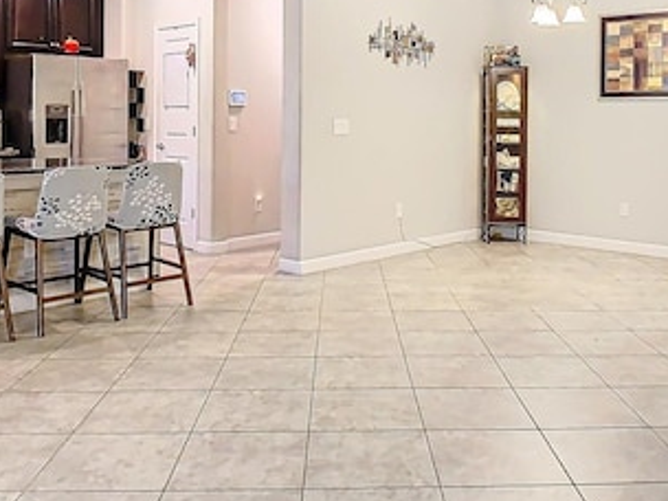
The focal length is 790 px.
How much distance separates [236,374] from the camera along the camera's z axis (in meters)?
3.90

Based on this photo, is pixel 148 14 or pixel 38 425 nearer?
pixel 38 425

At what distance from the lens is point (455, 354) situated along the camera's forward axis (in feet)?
13.8

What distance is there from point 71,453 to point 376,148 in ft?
13.5

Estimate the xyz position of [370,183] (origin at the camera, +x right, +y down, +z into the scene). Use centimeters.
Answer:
(31, -58, 663)

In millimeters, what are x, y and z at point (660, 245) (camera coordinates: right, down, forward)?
(2855, -57, 6832)

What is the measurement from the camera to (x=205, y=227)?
23.4 ft

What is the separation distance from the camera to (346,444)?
3.11 metres

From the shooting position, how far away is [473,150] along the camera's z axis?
25.1 feet

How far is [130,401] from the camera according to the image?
11.7ft

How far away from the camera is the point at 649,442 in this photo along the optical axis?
10.1 feet

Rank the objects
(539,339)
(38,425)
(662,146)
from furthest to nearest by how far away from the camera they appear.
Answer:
(662,146)
(539,339)
(38,425)

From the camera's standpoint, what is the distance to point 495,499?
268 centimetres

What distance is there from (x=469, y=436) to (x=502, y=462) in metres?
0.25

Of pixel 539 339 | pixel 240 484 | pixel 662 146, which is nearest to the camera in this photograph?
pixel 240 484

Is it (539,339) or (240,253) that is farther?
(240,253)

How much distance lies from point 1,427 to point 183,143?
418 cm

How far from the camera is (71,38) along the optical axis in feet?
24.4

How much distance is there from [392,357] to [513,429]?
1.03 meters

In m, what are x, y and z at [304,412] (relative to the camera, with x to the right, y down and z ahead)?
(-0.12, 0.66, 3.43)

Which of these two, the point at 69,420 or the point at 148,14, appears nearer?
the point at 69,420

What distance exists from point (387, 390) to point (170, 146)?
14.3 feet

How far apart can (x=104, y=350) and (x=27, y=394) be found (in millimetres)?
646
